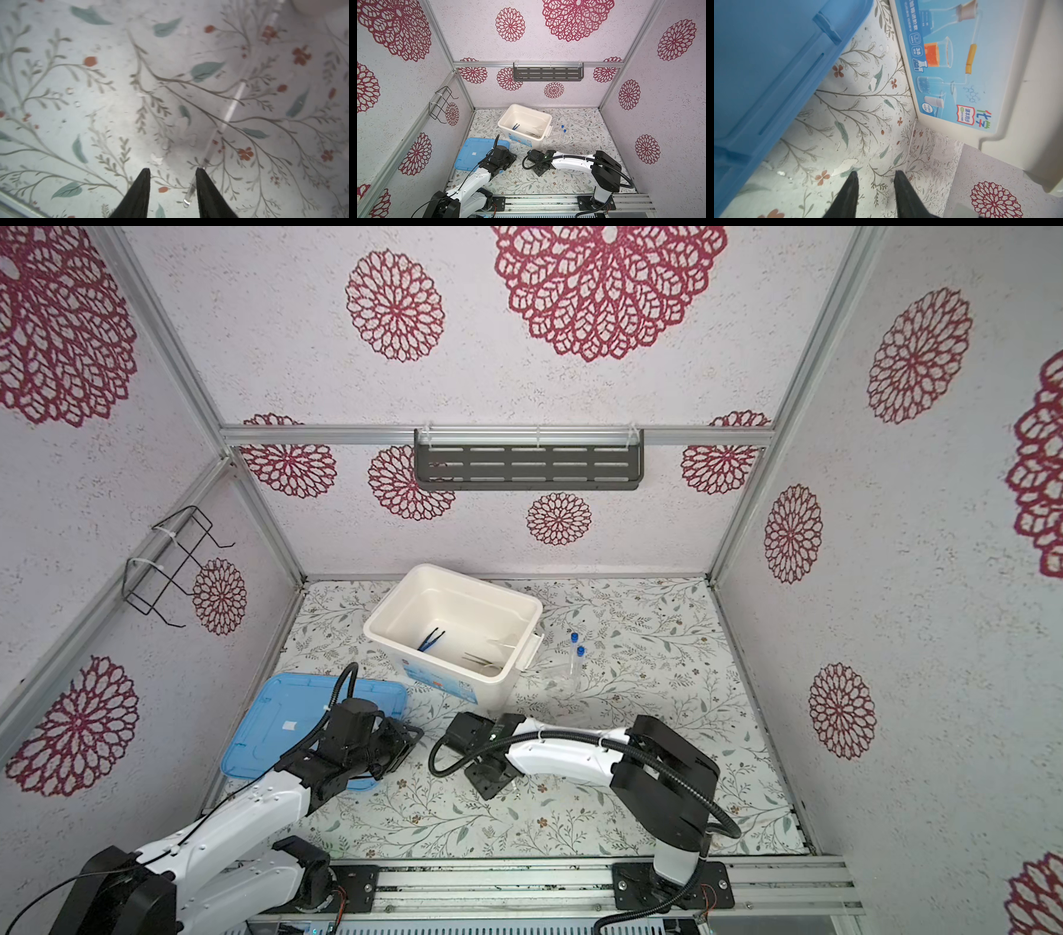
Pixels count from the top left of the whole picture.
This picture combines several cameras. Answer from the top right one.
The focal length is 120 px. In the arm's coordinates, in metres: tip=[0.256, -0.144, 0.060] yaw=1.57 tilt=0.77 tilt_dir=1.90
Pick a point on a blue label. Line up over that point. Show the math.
Blue label: pixel (943, 62)
Going straight down, the gripper lands at: (840, 146)
Offset right in the image: about 0.096 m
Offset up in the image: about 0.085 m
Image right, in the arm's axes = (cos(yaw), sin(yaw)) = (cos(1.57), sin(1.57)) = (0.001, 1.000)
Image up, in the arm's axes = (-sin(yaw), cos(yaw)) = (-1.000, 0.001)
Move = offset right * image right + offset up * image up = 0.096 * (0.001, 1.000) + 0.085 * (-1.000, 0.001) = (-0.085, 0.096) m
Target = tip + move = (0.256, -0.144) + (-0.085, 0.096) = (0.171, -0.048) m
Distance to move = sqrt((-0.085)^2 + 0.096^2) = 0.128 m
Already lined up (within 0.02 m)? 0.128 >= 0.02, so no
